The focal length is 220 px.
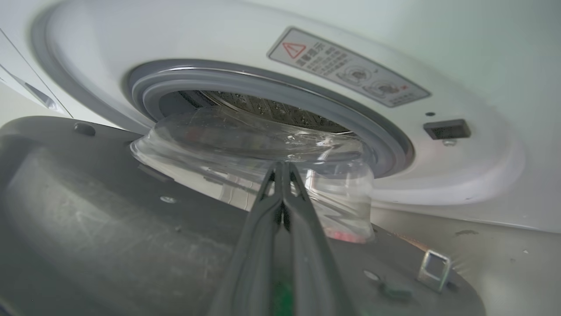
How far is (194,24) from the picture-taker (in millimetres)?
116

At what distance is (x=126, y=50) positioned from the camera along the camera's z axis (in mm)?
155

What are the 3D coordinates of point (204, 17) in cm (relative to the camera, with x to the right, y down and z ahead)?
(-3.8, -7.1, 10.9)

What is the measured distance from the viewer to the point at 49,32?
0.137 m

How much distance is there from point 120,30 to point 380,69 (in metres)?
0.158

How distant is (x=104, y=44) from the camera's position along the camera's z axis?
151mm

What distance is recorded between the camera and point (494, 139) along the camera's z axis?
14.0 cm

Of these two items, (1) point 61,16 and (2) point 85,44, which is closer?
(1) point 61,16

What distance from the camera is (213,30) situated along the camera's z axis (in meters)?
0.117

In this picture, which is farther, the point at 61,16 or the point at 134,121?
the point at 134,121

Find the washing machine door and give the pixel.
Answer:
(109, 228)

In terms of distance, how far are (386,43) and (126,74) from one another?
21.3 centimetres

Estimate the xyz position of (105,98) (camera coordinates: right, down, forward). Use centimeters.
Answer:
(-22.1, -7.3, 27.0)

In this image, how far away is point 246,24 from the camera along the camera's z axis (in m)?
0.107

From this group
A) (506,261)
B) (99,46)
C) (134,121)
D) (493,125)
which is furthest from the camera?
(506,261)

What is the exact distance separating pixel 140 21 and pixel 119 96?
0.559ft

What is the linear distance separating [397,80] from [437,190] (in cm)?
25.2

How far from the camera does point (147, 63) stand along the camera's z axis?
168mm
